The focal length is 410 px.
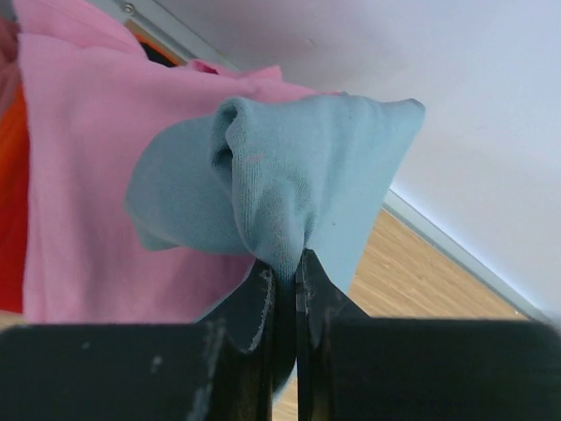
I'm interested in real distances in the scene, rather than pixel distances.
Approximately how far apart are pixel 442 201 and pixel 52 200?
46.4 centimetres

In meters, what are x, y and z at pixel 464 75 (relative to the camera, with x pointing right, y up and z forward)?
(0.145, 0.106, 0.309)

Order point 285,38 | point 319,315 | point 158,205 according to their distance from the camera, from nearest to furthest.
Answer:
1. point 319,315
2. point 158,205
3. point 285,38

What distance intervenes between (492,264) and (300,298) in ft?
2.240

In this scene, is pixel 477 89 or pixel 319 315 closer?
pixel 319 315

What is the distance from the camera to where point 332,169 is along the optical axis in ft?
0.532

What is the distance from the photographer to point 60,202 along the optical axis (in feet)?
0.761

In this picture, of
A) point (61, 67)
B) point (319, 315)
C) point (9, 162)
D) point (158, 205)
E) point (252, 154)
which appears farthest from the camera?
point (9, 162)

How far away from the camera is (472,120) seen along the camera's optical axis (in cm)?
35.3

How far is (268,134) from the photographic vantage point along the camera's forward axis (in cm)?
13.9

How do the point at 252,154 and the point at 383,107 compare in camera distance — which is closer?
the point at 252,154

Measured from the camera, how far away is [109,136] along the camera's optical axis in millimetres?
234

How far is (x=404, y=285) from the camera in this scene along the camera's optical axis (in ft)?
1.934

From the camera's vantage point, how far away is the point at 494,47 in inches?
10.67

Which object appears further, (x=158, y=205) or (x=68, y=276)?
(x=68, y=276)

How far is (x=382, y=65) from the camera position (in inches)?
13.59

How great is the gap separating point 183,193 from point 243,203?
0.043 metres

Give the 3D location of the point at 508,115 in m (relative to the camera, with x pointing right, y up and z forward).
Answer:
(0.191, 0.080, 0.326)

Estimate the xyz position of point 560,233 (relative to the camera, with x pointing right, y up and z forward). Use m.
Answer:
(0.336, -0.028, 0.467)

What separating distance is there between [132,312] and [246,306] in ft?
0.563

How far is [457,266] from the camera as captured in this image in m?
0.646

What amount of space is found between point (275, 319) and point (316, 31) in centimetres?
31.9

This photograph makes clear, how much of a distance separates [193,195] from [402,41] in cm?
23.0
